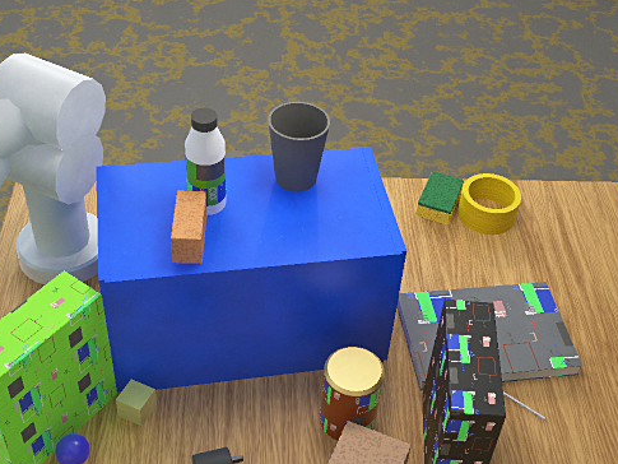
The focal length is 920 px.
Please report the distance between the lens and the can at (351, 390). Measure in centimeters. Roughly 109.8 centimetres from the viewpoint.
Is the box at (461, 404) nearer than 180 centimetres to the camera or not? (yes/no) yes
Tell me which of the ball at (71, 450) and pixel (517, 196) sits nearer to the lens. The ball at (71, 450) is closer.
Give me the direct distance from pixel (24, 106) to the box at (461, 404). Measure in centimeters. Close to 64.4 centimetres.
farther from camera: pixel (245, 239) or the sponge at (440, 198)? The sponge at (440, 198) lies farther out.
